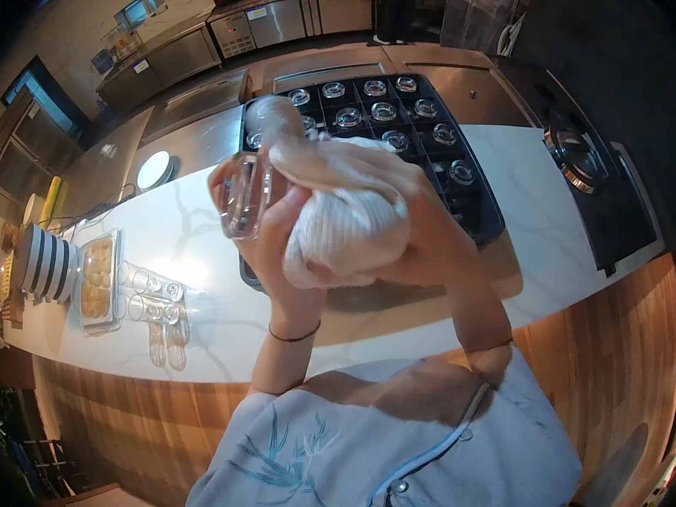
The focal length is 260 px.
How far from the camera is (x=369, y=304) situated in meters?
0.516

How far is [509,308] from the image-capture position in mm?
501

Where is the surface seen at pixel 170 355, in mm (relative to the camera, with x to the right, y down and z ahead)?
(-438, 264, 535)

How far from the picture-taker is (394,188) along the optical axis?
0.125 m

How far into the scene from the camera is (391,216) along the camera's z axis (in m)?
0.117

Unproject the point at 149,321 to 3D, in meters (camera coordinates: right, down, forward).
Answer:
(-0.530, 0.189, 0.571)

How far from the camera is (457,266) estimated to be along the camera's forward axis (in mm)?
175

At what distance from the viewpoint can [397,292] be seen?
498 millimetres

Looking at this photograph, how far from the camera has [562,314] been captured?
49.57 inches

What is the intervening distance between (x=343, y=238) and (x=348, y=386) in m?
0.287

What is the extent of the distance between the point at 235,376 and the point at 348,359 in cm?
27.0

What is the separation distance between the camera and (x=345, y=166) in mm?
119

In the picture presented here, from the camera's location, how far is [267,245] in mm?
134

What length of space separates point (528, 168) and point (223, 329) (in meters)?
0.948

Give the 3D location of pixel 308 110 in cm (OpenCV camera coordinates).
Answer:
(-7.7, -35.4, 57.4)
